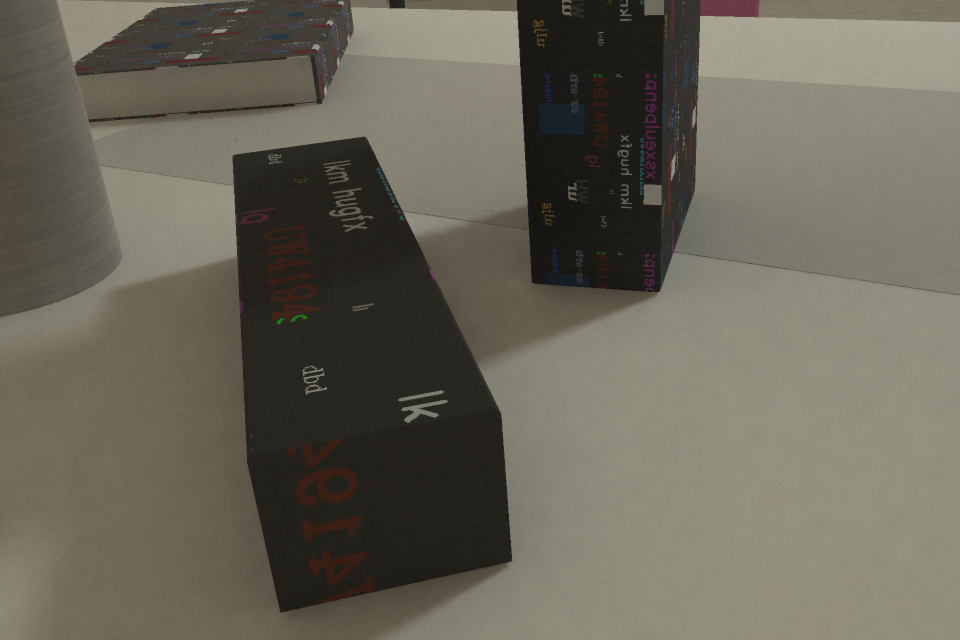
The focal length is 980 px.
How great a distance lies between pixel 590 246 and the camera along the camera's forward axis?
295mm

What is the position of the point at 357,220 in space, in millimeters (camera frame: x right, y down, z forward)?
(-33, -27, 268)

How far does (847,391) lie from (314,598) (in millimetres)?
138

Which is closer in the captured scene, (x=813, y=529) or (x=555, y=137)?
(x=813, y=529)

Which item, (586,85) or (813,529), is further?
(586,85)

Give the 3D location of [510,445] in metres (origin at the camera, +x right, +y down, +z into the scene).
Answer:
(0.007, 0.030, 0.232)

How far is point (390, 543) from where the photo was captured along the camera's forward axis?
0.186 m

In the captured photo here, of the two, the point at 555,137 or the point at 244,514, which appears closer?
the point at 244,514

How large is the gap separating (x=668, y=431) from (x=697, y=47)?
0.537 feet

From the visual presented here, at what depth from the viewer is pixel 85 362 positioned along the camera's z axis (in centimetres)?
28.4

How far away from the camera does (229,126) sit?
19.56 inches

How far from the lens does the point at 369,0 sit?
147.54 inches

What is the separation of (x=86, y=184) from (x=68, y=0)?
712mm

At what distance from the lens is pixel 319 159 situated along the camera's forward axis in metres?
0.319

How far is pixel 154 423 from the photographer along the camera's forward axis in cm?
25.2

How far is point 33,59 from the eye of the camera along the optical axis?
0.299 meters
